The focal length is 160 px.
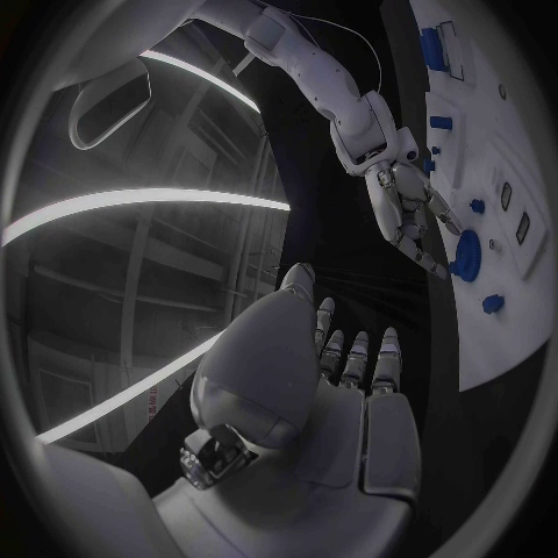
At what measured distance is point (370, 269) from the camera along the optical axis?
3.379 ft

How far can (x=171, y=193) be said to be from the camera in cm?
121.0

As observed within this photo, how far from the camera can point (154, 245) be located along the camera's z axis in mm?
1626
